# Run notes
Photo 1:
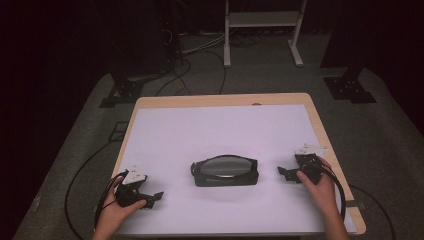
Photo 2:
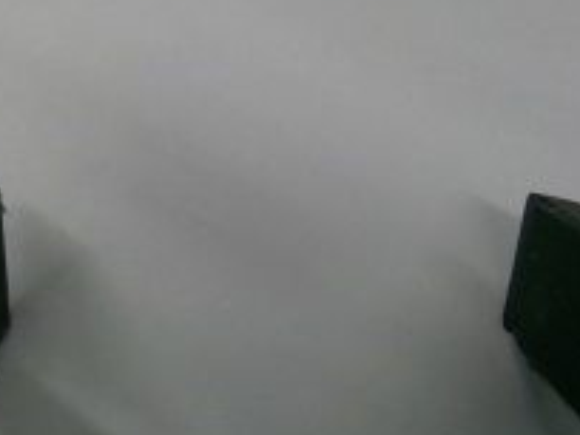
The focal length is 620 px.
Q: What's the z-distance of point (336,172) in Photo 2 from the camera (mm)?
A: 117
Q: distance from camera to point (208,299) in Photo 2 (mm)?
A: 103
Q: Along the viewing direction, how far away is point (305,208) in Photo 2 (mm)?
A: 113
